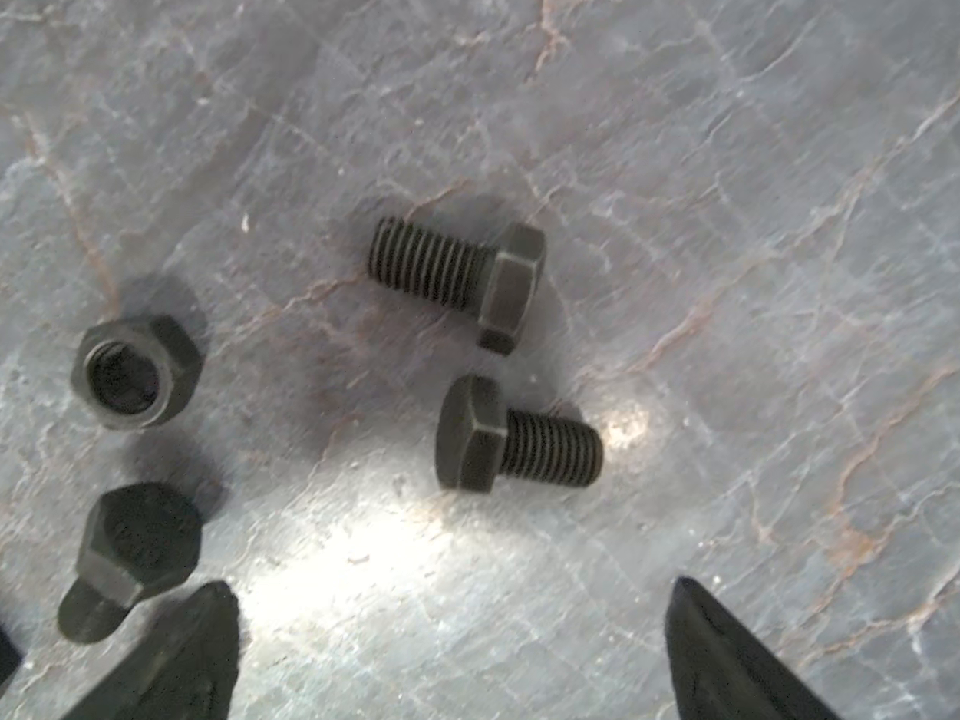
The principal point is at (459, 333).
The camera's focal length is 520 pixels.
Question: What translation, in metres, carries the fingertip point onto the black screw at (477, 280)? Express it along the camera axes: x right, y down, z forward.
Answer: (0.006, -0.058, 0.006)

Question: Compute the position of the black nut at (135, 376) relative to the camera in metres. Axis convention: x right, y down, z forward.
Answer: (-0.068, 0.011, 0.110)

